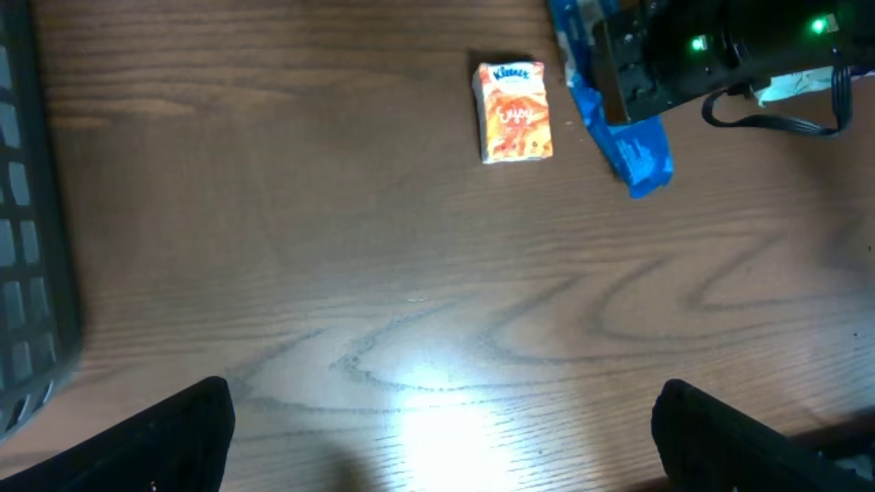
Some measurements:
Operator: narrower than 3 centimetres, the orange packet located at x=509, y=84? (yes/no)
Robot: no
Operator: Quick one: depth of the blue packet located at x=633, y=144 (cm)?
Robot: 36.1 centimetres
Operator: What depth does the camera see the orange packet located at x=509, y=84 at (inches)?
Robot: 13.3 inches
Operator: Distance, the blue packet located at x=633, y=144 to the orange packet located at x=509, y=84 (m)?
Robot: 0.115 metres
